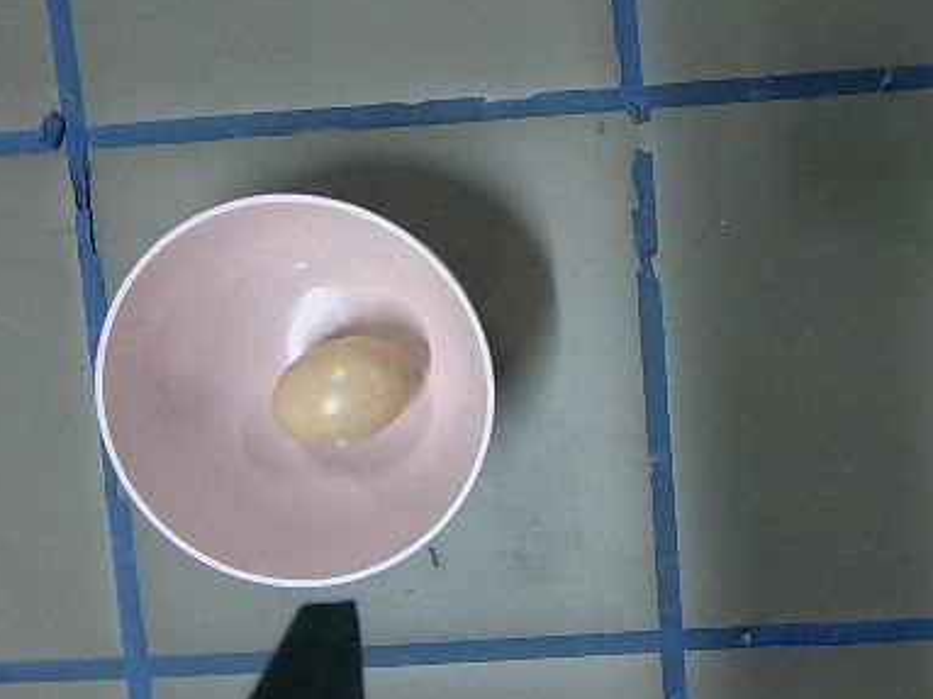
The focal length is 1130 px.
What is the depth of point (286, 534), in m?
0.449
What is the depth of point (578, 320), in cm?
48.3
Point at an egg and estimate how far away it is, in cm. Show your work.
Position in the image: (347, 388)
Edges: (297, 436), (390, 343)
Size in pixels = √((390 − 297)² + (436 − 343)²) = 132 px
Actual size ≈ 5.2 cm
Depth = focal length × actual size ÷ size in pixels = 1130 × 5.2 ÷ 132 = 44.5 cm
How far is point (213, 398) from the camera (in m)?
0.472
